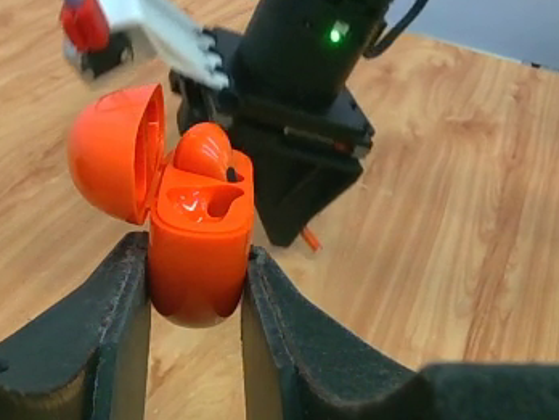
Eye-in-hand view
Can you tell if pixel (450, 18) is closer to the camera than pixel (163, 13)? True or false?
false
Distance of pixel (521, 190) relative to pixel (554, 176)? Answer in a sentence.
That's roughly 0.042 metres.
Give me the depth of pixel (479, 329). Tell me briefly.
0.379 metres, roughly.
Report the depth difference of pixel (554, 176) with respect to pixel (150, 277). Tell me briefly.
0.391 metres behind.
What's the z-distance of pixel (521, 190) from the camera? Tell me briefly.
0.491 metres.
